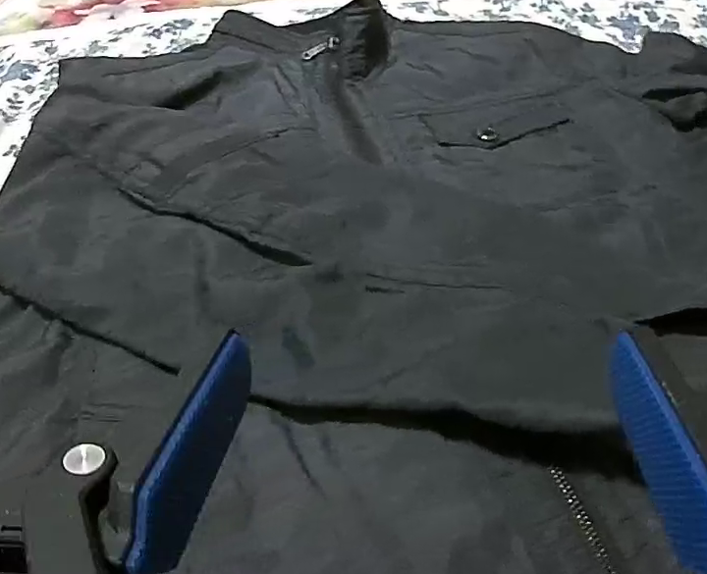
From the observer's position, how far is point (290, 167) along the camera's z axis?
360 millimetres

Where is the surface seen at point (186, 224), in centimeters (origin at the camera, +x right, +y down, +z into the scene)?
(-9.3, -3.2, 32.6)

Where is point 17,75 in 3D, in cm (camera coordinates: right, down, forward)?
(-33.9, -19.0, 50.6)

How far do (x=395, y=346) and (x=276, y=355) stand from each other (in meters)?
0.050

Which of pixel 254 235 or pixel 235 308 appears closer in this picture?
pixel 235 308

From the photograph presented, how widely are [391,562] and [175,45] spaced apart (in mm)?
539

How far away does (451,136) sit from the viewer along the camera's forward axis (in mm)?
416

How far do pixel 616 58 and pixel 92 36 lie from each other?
544 millimetres

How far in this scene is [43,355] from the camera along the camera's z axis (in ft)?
0.853

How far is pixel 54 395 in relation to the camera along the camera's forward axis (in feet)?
0.797

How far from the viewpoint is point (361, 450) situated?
0.697 ft

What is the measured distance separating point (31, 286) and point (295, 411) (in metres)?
0.164

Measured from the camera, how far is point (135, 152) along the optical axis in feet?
1.193

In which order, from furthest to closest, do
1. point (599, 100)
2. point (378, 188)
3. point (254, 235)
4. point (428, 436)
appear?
point (599, 100)
point (378, 188)
point (254, 235)
point (428, 436)

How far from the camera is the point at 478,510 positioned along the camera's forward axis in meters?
0.191

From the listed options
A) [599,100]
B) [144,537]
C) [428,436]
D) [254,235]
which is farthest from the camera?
[599,100]

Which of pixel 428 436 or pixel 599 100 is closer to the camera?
pixel 428 436

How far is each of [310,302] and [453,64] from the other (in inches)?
12.22

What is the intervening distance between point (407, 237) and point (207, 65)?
0.264 meters

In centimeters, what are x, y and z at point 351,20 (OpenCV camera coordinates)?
(-0.6, -23.3, 49.7)

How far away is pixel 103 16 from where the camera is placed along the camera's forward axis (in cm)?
64.6

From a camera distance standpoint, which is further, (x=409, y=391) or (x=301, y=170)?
(x=301, y=170)

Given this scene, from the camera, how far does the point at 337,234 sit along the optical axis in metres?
0.324
